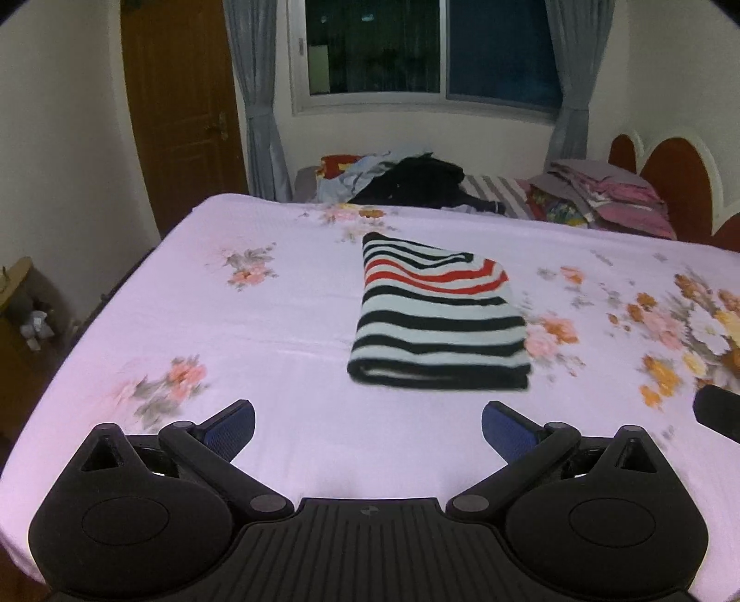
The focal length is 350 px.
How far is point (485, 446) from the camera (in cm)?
33.0
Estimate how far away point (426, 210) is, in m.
0.759
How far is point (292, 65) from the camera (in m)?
1.580
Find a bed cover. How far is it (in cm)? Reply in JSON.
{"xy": [245, 304], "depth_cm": 49.8}
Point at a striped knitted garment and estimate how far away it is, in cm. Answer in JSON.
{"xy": [438, 322], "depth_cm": 41.3}
